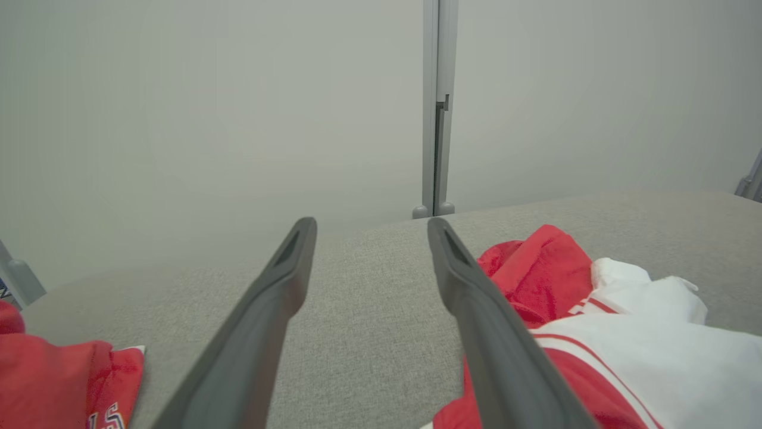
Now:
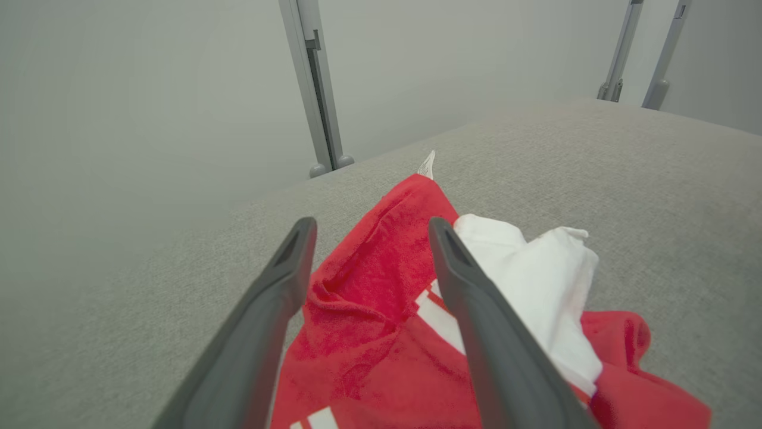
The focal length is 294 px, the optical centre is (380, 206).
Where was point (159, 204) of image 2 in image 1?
[293, 213]
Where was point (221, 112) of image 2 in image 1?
[357, 150]
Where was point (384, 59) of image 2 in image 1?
[502, 124]
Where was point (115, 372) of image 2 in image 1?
[288, 326]
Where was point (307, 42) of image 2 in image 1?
[438, 103]
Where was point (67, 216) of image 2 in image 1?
[229, 207]
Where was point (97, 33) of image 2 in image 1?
[291, 81]
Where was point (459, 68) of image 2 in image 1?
[575, 140]
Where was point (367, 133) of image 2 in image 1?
[472, 186]
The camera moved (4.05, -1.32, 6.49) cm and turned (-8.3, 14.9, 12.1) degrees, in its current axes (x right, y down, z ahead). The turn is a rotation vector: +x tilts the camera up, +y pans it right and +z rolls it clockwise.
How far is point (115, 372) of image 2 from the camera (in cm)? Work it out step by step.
Match in image 1: (288, 326)
Lens distortion: too large to triangulate
Depth by eye ~ 17.0 cm
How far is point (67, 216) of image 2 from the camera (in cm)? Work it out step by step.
Match in image 1: (229, 207)
Lens distortion: too large to triangulate
Depth by eye ~ 46.4 cm
